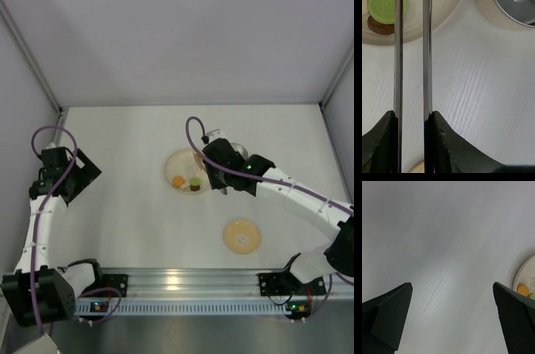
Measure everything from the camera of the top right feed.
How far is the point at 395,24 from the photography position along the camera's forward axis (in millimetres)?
273

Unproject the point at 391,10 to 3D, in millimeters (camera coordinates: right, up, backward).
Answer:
(-65, 86, -264)

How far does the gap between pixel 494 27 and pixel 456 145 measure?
0.793 feet

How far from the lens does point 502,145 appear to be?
33.5 cm

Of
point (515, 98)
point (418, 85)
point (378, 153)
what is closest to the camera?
point (378, 153)

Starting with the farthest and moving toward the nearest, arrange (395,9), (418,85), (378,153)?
(418,85) > (395,9) > (378,153)

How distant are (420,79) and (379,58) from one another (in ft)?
0.191

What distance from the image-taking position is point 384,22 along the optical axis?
0.263 meters

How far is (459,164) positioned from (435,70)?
23.8 centimetres

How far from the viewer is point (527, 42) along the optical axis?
31.6cm

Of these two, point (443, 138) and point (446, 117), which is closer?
point (443, 138)

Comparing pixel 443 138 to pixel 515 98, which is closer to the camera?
pixel 443 138

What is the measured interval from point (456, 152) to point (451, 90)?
0.228m

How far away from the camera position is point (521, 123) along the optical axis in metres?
0.334

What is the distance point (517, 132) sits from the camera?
335mm

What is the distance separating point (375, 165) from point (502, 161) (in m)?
0.297

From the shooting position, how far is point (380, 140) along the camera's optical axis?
9.1 centimetres

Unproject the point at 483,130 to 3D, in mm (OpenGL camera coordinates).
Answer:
(46, -59, -328)

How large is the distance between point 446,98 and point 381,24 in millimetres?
124

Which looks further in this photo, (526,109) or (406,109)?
(526,109)

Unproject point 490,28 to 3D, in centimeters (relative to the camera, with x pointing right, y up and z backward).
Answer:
(5.2, 7.2, -30.6)

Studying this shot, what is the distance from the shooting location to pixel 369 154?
7.8 centimetres

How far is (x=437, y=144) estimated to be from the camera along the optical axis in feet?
0.339
